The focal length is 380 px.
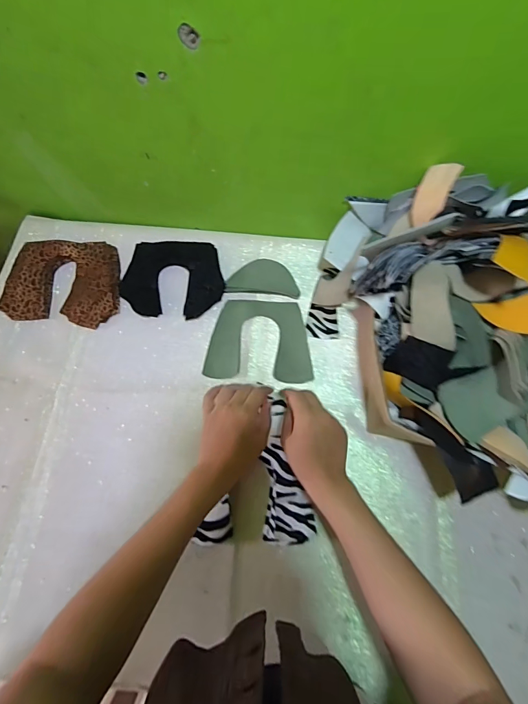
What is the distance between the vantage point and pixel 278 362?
583mm

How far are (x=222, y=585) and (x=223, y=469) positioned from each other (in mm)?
171

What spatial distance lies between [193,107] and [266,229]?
24.2 cm

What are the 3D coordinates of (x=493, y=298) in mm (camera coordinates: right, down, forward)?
(275, -69, 441)

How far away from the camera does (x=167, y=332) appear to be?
0.599 meters

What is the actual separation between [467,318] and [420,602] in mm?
291

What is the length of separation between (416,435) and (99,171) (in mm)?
565

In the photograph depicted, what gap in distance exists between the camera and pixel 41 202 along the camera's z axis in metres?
0.624

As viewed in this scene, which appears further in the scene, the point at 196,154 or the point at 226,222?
the point at 226,222

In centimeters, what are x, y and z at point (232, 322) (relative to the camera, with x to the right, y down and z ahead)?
(-4.8, -5.6, 60.0)

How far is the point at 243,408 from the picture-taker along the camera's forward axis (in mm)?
466

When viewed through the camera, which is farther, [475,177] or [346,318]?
[346,318]

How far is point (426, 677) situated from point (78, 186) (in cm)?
71.3

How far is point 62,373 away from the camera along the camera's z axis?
1.940ft

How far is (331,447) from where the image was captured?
0.452 m

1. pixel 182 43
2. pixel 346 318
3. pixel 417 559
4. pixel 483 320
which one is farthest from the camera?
pixel 346 318

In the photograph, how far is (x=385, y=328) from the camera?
489 mm

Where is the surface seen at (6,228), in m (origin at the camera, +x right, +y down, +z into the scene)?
(-0.447, -0.223, 0.646)

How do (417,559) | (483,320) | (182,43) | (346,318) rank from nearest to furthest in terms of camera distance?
(182,43)
(483,320)
(417,559)
(346,318)

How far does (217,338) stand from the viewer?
0.593 meters

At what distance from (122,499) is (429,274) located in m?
0.499

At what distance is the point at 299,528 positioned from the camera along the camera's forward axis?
0.520m

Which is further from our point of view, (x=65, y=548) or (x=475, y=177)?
(x=65, y=548)
